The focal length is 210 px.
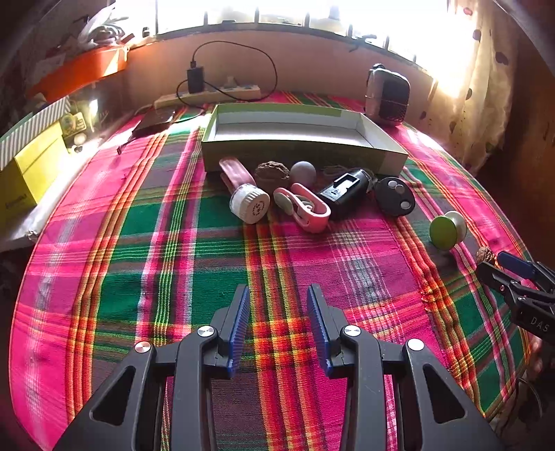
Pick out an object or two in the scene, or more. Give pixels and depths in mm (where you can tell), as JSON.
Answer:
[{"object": "yellow box", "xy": [28, 177]}, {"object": "pink clip", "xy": [305, 208], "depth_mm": 156}, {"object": "round black remote", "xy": [395, 198], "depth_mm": 181}, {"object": "shallow green box", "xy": [298, 139]}, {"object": "orange tray", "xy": [80, 73]}, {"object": "grey ball", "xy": [302, 172], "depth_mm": 185}]

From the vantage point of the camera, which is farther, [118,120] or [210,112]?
[118,120]

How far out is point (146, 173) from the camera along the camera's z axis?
207mm

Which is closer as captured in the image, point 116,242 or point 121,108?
point 116,242

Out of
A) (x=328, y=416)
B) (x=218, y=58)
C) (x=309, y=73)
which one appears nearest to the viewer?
(x=328, y=416)

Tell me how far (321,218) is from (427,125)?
850mm

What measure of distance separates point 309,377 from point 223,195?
0.519 feet

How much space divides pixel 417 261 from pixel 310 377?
0.418 feet

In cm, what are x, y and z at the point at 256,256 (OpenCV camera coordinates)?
(-1.4, 1.4, 14.7)

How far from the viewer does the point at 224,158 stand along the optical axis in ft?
0.600

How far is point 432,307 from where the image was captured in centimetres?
12.5

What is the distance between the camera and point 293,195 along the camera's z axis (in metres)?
0.164

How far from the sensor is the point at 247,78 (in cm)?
47.2

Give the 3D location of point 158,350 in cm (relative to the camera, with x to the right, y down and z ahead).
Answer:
(-4.6, 4.5, 6.5)

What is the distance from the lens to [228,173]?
0.561 feet

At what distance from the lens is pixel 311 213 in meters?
0.153

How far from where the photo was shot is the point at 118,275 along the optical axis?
0.408 feet

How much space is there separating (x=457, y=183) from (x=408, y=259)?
0.259 metres
